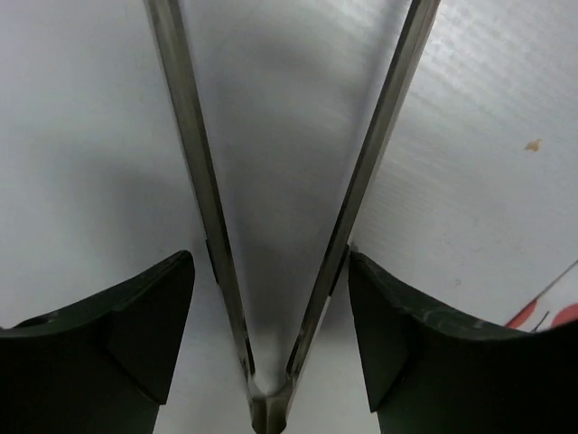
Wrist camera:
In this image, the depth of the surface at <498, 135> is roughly 4.9 inches.
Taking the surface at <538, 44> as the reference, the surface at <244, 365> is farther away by 2.7 inches.
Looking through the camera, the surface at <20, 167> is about 5.9 inches away.
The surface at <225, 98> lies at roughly 5.1 inches from the camera.
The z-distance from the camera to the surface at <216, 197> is 5.7 inches.
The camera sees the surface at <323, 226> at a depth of 5.8 inches.
